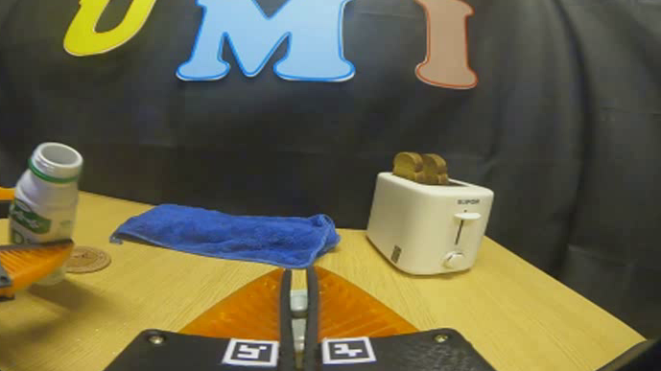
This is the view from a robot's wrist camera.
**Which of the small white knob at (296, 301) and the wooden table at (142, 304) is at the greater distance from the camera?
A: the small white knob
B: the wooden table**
B

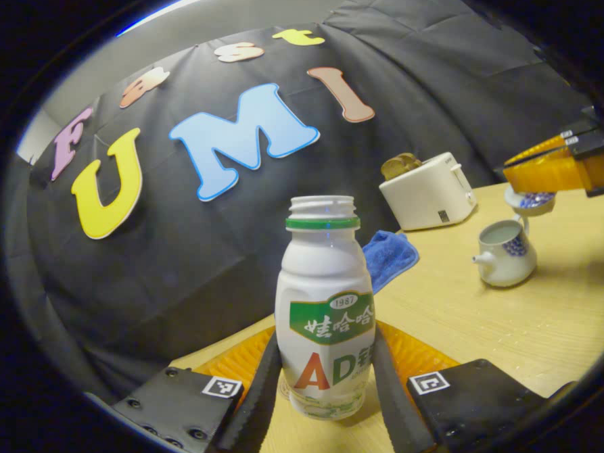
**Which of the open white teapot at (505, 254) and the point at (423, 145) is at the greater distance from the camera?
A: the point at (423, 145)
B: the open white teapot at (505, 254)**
A

